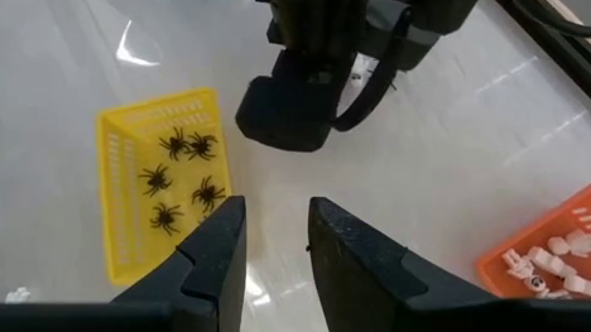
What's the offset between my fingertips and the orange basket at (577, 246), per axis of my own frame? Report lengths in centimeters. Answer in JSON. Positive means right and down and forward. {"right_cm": 24.4, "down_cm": 12.3, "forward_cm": 17.2}
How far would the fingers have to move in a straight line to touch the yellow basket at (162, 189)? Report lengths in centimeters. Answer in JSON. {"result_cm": 30.3}
